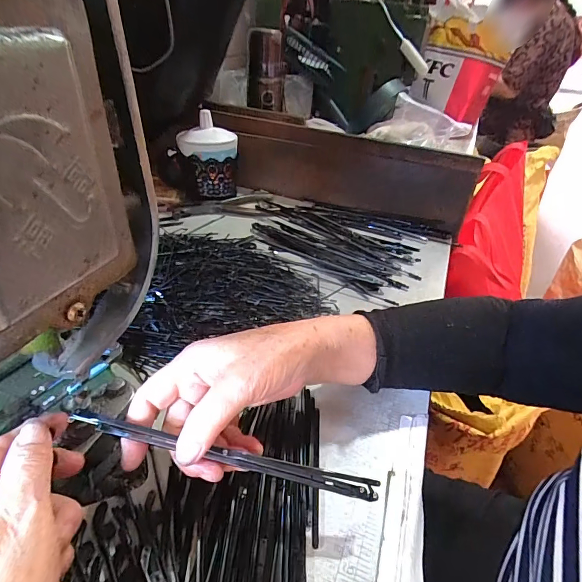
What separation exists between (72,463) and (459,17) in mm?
1321

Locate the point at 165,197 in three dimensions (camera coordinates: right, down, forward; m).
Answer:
(-0.199, -0.149, 0.595)

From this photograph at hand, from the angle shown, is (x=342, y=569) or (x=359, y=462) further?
(x=359, y=462)

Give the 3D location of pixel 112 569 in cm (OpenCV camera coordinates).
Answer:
(-10.4, 16.2, 21.8)

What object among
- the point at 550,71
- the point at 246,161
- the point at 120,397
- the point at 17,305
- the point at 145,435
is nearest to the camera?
the point at 17,305

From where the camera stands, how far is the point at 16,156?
129mm

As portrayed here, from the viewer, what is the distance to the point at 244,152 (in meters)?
0.630

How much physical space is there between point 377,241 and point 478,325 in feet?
0.835

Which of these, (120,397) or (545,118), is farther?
(545,118)

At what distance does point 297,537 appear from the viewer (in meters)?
0.237

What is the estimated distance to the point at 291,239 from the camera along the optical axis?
52.2cm

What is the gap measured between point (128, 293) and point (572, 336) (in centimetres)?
32.8

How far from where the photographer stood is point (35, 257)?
147mm

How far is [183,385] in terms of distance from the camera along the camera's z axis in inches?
9.40

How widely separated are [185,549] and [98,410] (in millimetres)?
104

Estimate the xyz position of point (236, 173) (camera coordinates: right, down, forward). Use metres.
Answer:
(-0.095, -0.203, 0.647)

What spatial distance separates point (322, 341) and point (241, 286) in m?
0.184

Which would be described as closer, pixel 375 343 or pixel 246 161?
pixel 375 343

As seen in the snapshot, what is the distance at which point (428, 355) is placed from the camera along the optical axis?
299mm

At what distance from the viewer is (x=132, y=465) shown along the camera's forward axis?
0.218 m

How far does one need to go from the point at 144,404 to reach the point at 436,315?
0.773 feet

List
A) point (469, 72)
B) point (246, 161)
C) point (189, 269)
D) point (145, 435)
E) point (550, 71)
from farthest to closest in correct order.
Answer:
point (550, 71) → point (469, 72) → point (246, 161) → point (189, 269) → point (145, 435)

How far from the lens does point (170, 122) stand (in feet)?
2.090
